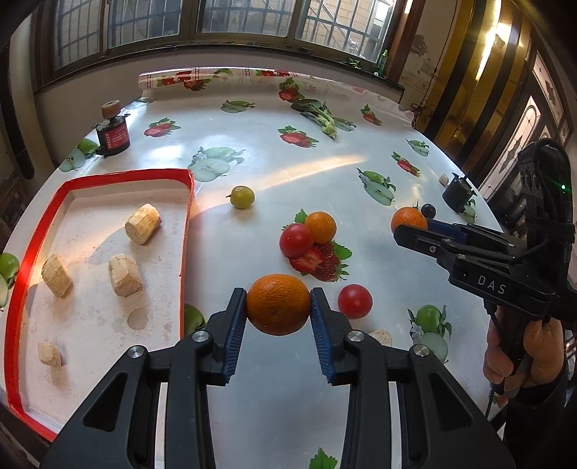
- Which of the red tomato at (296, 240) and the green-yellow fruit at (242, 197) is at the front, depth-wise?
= red tomato
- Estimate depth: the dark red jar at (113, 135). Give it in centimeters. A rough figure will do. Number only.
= 26
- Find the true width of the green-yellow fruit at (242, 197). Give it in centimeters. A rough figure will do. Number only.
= 3
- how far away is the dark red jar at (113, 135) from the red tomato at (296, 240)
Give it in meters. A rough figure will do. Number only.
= 0.34
